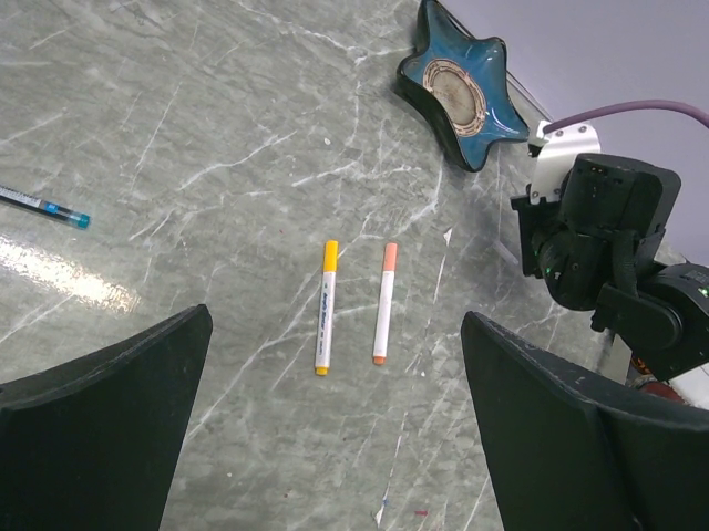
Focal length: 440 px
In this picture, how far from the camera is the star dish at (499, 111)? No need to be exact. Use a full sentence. Looking through the camera, the star dish at (499, 111) is about 56 cm away.
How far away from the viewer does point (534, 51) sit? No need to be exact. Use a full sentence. From the viewpoint of this photo, point (534, 51) is 62 cm away.
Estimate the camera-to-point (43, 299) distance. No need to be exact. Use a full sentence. In camera coordinates, point (43, 299) has a depth of 29 cm.
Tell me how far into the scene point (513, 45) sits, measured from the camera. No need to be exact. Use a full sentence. From the viewpoint of this photo, point (513, 45) is 62 cm away.
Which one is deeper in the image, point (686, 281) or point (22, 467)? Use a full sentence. Ranking point (22, 467) and point (686, 281) by depth, the farther comes out as point (686, 281).
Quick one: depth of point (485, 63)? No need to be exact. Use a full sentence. Looking through the camera, point (485, 63) is about 57 cm away.
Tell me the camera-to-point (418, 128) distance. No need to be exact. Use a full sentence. In this image, the depth of point (418, 128) is roughly 51 cm.
